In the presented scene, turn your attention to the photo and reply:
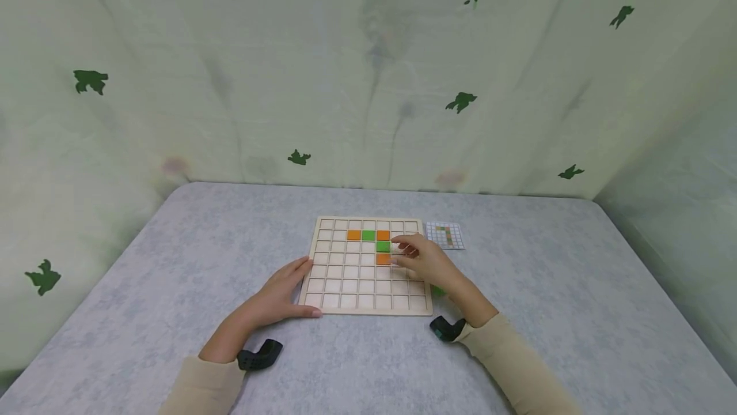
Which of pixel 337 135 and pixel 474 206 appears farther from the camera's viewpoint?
pixel 474 206

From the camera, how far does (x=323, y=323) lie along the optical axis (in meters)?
0.44

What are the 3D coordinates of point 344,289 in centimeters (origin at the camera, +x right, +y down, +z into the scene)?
(-6.0, 15.9, 48.1)

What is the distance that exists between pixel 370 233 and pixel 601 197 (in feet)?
1.88

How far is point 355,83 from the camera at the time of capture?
1.529ft

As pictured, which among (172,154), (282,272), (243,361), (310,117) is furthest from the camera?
(172,154)

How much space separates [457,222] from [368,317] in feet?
0.95

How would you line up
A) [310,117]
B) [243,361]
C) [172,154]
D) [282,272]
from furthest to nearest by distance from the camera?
1. [172,154]
2. [310,117]
3. [282,272]
4. [243,361]

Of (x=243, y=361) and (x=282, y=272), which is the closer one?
(x=243, y=361)

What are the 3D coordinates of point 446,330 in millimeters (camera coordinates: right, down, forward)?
(103, 208, 422)

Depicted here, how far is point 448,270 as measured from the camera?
42.7 centimetres

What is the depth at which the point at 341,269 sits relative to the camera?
50.7 centimetres

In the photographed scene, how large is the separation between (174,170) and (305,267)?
40.9 centimetres

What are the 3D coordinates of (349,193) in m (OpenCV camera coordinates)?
(-0.069, -0.036, 0.649)

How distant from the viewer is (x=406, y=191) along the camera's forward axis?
665 mm

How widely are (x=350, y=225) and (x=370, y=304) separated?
0.18 metres

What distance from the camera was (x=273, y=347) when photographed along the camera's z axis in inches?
15.54

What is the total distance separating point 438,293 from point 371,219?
21.4 centimetres

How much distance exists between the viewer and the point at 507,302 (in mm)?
481

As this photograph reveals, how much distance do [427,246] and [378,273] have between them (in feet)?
0.38

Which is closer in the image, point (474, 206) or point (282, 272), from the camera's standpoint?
point (282, 272)

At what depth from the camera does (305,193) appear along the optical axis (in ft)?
2.12

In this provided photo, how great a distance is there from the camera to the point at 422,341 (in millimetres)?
429
